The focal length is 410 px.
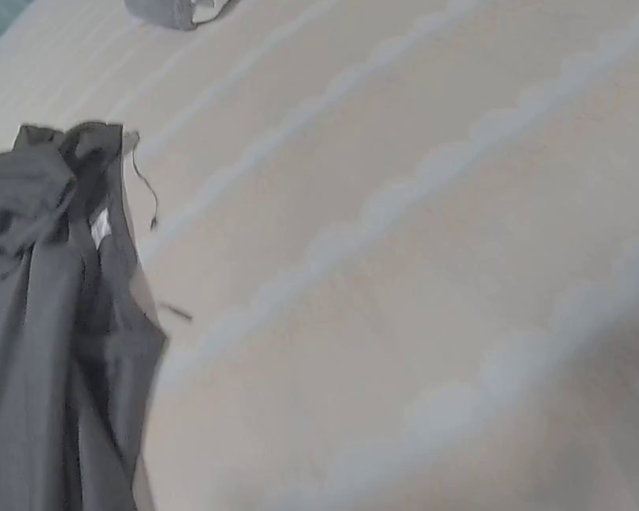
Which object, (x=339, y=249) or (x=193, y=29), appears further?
(x=193, y=29)

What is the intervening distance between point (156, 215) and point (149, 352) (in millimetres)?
85

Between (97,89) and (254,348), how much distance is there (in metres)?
0.320

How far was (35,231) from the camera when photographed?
0.775ft

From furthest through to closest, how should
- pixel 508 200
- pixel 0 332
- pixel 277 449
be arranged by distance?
pixel 0 332 > pixel 508 200 > pixel 277 449

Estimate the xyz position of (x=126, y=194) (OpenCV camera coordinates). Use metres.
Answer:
(-0.118, -0.043, 0.244)

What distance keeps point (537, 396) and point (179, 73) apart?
0.976 ft

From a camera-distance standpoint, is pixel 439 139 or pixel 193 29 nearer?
pixel 439 139

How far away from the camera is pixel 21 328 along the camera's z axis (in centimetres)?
21.7

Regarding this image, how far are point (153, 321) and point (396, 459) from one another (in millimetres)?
126

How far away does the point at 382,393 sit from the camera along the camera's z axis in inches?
5.48

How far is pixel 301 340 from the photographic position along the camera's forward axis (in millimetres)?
158

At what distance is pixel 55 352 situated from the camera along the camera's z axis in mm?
165

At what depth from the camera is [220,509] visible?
13.1 cm

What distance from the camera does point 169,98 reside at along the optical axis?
282 millimetres

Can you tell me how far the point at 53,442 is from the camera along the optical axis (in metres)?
0.142

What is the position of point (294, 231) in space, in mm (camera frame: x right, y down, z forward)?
(-11, -10, 186)

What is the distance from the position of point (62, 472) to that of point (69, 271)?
0.361ft

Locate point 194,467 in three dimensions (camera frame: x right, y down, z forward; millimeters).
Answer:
(-45, 83, 142)

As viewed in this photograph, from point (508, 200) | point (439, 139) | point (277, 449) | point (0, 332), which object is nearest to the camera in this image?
point (277, 449)

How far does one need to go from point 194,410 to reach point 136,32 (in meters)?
0.385

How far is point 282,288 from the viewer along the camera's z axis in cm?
17.3
